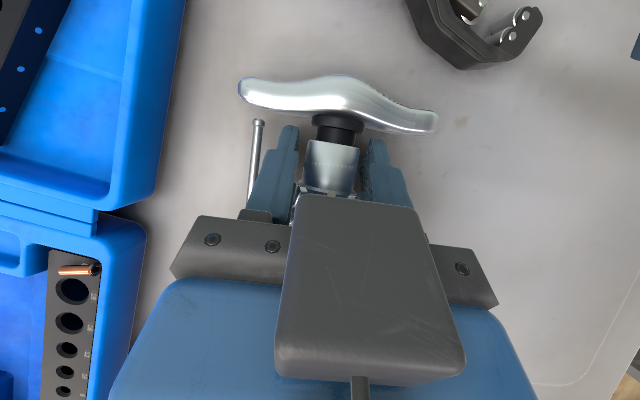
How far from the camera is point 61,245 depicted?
0.481 ft

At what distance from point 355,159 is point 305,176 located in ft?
0.107

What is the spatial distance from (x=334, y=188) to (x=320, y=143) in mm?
28

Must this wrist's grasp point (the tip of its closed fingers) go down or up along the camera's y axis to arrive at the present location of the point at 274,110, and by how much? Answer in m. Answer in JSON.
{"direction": "up", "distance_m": 0.020}

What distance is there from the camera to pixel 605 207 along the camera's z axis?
193mm

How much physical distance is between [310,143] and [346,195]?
0.039 metres

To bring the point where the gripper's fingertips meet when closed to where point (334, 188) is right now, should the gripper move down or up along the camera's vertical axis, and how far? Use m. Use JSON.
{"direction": "down", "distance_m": 0.026}

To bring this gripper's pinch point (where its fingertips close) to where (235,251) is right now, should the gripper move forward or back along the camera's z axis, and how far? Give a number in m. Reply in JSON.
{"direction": "back", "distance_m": 0.088}

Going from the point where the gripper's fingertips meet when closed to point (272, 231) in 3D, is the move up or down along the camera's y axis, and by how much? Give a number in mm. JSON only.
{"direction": "down", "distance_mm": 44}

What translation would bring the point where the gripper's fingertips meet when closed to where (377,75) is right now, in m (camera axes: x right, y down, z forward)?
(0.033, -0.055, 0.008)

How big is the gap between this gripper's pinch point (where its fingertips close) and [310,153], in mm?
21

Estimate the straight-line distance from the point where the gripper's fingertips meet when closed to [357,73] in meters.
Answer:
0.060

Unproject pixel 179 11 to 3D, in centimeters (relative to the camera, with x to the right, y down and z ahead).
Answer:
(-8.7, -11.7, 14.2)

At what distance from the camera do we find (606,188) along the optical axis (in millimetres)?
189

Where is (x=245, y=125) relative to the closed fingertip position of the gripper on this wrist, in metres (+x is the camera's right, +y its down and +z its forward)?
(-0.062, -0.021, 0.013)

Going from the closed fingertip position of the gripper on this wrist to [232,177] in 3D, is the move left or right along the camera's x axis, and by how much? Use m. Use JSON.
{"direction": "left", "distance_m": 0.075}

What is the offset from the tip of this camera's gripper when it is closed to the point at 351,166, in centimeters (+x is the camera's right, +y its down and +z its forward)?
(1.2, 1.3, -1.5)

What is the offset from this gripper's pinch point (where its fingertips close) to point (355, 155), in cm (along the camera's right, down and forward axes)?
(1.4, 0.6, -1.5)

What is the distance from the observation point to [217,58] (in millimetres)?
156

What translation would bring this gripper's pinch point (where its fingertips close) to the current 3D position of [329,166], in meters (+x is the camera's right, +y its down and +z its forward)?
(-0.002, 0.014, -0.019)
